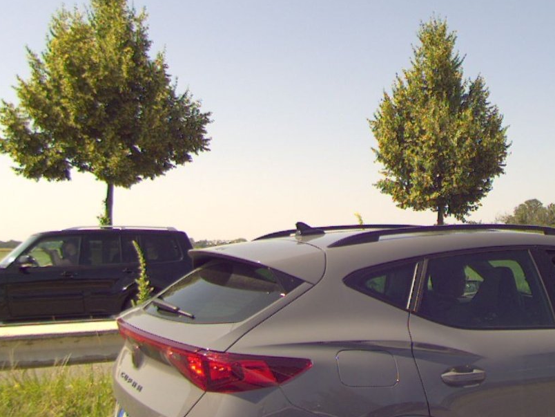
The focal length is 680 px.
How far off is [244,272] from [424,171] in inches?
829

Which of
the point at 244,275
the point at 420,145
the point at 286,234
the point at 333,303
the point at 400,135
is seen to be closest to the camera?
the point at 333,303

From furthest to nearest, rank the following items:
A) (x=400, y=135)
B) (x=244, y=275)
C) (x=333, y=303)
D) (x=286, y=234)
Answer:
(x=400, y=135)
(x=286, y=234)
(x=244, y=275)
(x=333, y=303)

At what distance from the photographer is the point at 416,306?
9.43ft

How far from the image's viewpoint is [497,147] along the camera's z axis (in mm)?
24725

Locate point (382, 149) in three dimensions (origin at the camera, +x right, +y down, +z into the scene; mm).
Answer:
(3920, -2092, 24907)

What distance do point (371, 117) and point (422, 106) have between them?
9.02 feet

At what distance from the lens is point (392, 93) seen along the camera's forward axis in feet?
83.7

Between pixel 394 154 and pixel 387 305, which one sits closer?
pixel 387 305

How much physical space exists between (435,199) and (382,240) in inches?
885

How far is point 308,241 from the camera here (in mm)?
2945

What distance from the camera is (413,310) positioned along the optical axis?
2.86 meters

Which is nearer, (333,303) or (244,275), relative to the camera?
(333,303)

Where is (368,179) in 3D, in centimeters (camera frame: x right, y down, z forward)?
(347, -104, 2545)

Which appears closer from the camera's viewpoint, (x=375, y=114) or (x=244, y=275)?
(x=244, y=275)

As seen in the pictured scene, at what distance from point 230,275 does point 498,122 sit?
2479 centimetres

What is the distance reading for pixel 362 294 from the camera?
2723 millimetres

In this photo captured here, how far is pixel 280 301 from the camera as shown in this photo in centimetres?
263

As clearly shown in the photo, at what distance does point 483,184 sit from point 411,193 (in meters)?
3.21

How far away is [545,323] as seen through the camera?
10.0ft

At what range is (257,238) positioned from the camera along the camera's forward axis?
3.13 m

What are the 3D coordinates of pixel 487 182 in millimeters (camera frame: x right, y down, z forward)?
(7943, -925, 25021)

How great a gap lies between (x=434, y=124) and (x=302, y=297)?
21267 millimetres
